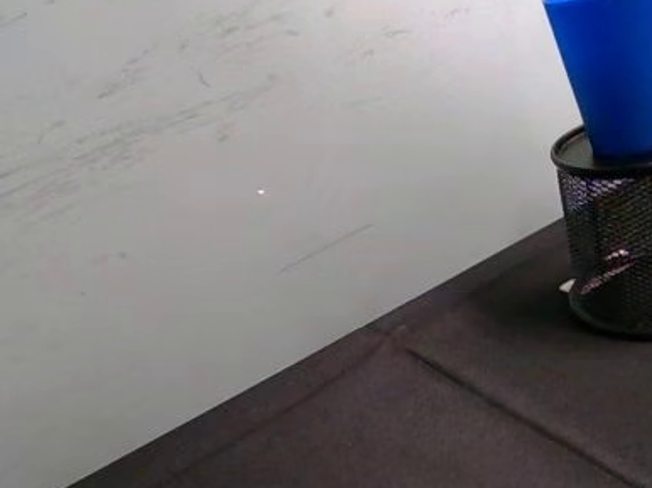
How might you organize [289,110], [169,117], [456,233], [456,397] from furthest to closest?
1. [456,233]
2. [289,110]
3. [169,117]
4. [456,397]

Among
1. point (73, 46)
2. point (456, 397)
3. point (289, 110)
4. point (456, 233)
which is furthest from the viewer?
point (456, 233)

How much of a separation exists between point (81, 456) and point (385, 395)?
1.489 ft

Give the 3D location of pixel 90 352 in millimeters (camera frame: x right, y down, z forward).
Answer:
(-247, 113, 671)

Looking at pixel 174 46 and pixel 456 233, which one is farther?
pixel 456 233

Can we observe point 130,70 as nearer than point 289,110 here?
Yes

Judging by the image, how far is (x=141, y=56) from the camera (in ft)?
2.046

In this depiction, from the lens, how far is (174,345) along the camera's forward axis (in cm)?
70.8

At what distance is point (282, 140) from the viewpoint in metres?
0.701

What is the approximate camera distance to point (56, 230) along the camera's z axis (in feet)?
2.061

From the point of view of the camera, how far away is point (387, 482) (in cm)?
32.7

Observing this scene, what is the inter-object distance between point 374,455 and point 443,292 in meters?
0.160

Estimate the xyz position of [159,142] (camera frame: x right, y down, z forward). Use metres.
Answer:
(-0.164, -0.099, 0.649)

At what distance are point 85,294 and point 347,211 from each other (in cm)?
29.7

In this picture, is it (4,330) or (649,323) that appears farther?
(4,330)

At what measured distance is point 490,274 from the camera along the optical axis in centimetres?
48.0

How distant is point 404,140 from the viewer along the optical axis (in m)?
0.759

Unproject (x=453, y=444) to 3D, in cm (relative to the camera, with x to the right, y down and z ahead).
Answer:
(6.4, 10.1, 33.7)

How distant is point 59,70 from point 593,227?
471 millimetres

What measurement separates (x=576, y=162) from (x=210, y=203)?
40.8 centimetres

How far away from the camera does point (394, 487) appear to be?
323mm

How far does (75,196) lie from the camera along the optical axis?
628 mm

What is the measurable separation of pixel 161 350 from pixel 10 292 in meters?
0.168
